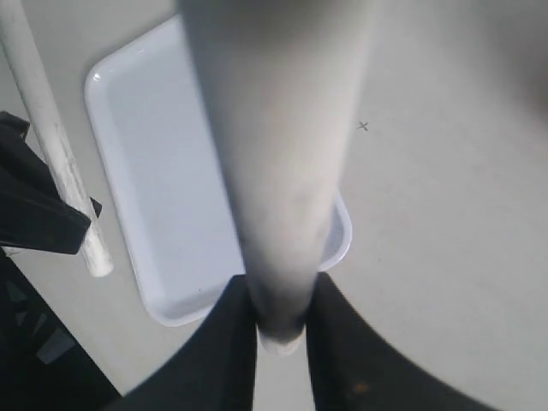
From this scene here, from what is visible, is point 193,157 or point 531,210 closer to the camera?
point 531,210

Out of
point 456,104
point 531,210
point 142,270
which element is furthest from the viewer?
point 142,270

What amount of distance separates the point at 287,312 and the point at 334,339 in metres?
0.02

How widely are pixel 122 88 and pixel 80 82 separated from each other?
0.05 metres

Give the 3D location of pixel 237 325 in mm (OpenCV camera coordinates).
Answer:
(-7, 28, 88)

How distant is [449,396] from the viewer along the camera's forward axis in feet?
0.20

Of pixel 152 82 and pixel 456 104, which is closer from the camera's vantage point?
pixel 456 104

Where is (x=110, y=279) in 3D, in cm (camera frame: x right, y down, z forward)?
(-15.2, 8.5, 39.7)

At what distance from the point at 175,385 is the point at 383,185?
0.920 feet

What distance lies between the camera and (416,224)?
0.32 metres

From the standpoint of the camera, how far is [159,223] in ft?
1.26

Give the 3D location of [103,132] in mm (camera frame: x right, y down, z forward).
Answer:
(-164, -55, 411)

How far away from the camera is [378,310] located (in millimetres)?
317

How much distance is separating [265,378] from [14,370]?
39.7cm

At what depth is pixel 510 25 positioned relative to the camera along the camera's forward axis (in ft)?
1.02

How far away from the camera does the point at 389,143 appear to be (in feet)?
1.08

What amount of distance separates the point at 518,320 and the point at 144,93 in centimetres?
36.1

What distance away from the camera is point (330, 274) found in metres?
0.33

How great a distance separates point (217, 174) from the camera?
37.3 centimetres

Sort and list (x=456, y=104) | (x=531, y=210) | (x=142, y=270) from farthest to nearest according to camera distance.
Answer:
(x=142, y=270) → (x=456, y=104) → (x=531, y=210)

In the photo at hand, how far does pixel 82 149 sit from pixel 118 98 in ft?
0.21

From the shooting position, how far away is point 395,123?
330 millimetres

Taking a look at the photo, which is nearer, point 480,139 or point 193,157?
point 480,139
